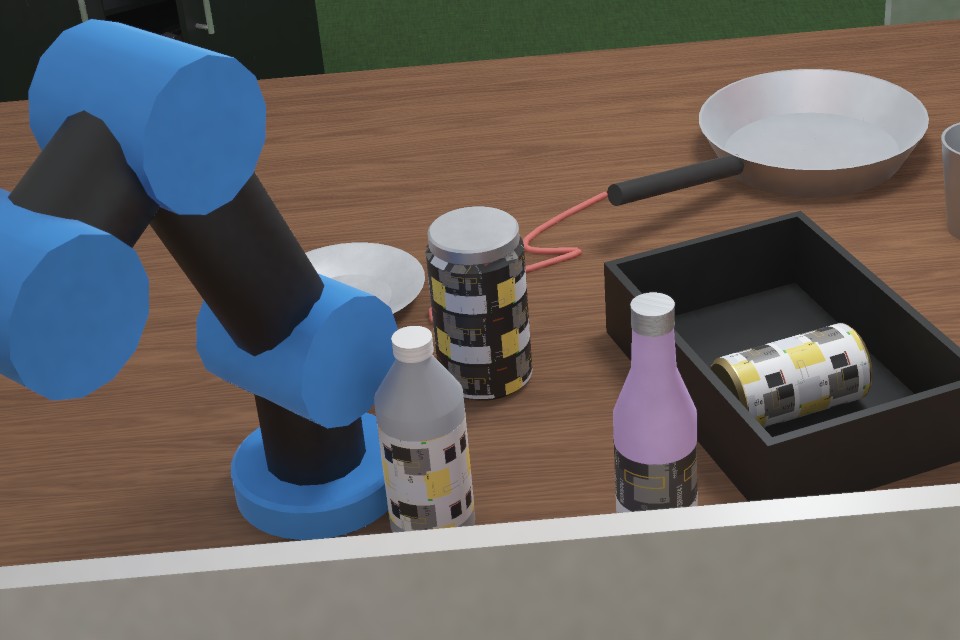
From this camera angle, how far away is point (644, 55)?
2036 millimetres

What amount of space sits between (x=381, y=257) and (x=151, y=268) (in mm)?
241

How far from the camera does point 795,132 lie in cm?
182.8

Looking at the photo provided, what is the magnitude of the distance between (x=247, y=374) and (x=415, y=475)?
14.9cm

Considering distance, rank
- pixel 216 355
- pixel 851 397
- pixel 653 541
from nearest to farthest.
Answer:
1. pixel 653 541
2. pixel 216 355
3. pixel 851 397

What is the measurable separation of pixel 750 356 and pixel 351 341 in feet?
1.108

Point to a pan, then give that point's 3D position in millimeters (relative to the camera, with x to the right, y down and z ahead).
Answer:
(798, 136), at (349, -201, 1819)

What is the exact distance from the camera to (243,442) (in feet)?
4.499

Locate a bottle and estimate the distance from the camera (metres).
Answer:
(654, 417), 1.163 metres

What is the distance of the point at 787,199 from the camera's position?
1713 mm

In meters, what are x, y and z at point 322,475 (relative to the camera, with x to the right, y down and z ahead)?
(-0.124, 0.123, 1.312)

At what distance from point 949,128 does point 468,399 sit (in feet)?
1.805

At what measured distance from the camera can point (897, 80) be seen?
1.926 m

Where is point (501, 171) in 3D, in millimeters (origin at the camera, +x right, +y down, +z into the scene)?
(23, -162, 1810)

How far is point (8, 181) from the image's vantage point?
6.158 ft

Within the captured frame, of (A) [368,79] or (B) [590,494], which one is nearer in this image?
(B) [590,494]

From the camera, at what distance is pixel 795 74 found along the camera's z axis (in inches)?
73.42

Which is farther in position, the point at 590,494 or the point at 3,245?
the point at 590,494

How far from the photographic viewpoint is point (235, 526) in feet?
4.384
